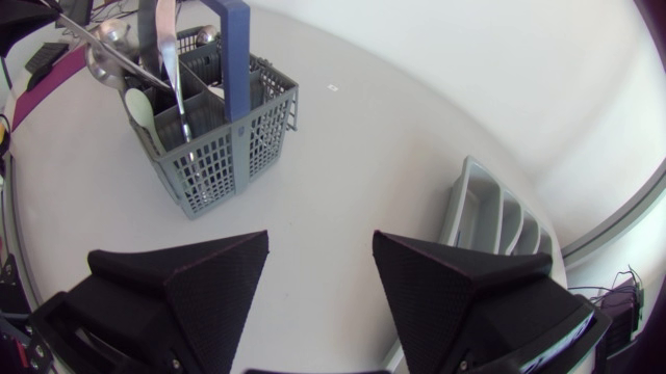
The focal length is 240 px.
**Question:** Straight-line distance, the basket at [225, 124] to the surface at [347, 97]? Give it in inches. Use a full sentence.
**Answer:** The straight-line distance between the basket at [225, 124] and the surface at [347, 97] is 12.3 inches.

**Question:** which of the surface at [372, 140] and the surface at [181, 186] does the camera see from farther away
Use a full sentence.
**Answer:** Between the surface at [372, 140] and the surface at [181, 186], the one lying at greater depth is the surface at [372, 140].

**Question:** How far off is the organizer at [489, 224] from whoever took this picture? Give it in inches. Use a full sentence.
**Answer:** Measured from the camera, the organizer at [489, 224] is 11.4 inches away.

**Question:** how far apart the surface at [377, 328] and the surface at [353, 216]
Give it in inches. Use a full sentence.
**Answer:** A straight line from the surface at [377, 328] to the surface at [353, 216] would be 5.5 inches long.

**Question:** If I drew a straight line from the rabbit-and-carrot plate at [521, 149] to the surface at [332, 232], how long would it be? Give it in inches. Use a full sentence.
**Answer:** I can't tell, because I don't see any rabbit-and-carrot plate.

